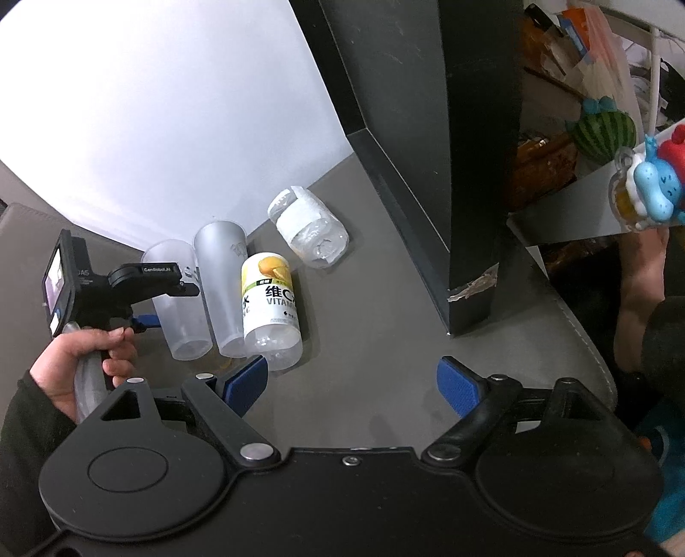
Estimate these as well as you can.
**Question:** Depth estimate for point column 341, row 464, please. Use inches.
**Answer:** 2.2in

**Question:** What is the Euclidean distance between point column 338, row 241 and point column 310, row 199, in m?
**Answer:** 0.059m

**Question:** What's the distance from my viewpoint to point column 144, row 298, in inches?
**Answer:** 10.5in

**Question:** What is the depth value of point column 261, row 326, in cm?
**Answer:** 28.6cm

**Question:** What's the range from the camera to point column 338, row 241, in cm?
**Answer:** 34.1cm

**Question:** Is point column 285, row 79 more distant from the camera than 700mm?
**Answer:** no

